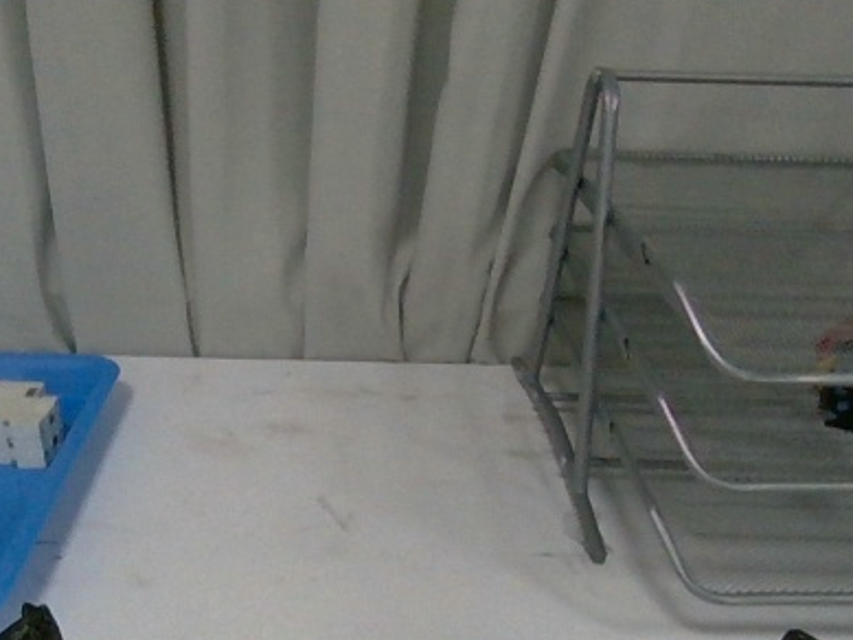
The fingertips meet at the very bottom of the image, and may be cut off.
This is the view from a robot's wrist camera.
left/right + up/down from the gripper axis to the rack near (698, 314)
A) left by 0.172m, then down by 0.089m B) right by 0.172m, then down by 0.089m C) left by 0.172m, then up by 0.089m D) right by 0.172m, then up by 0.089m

B)

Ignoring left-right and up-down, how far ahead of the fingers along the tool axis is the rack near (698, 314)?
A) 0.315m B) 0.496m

A)

